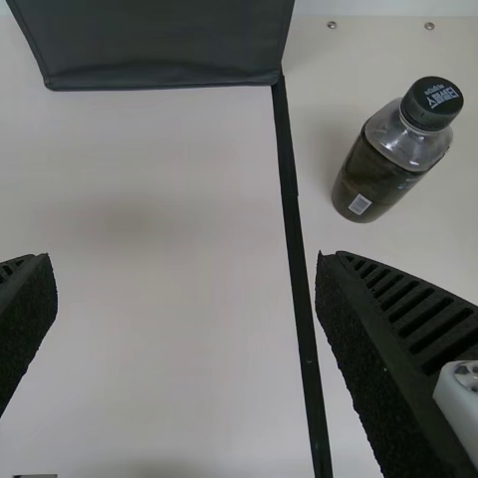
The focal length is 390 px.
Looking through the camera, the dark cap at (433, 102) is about 0.288 m away.
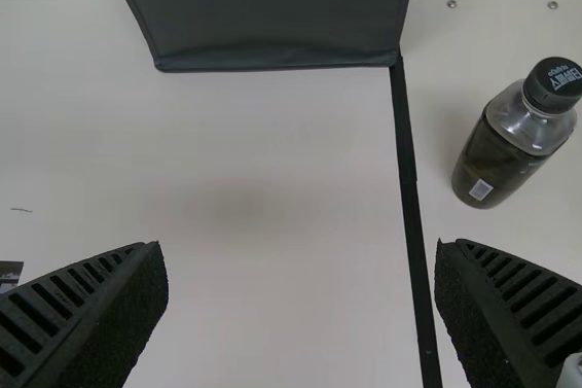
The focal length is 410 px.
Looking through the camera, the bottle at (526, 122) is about 0.312 m away.
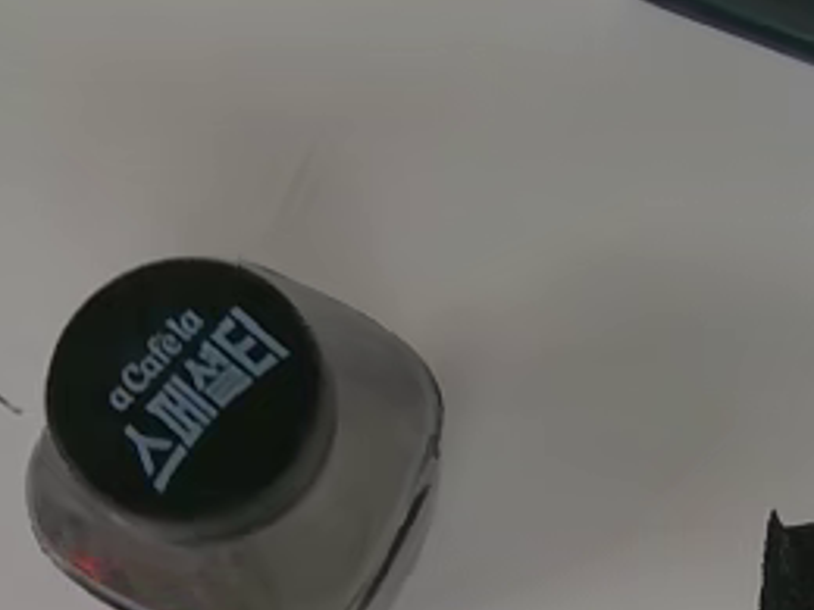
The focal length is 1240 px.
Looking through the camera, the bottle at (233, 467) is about 0.169 m away.
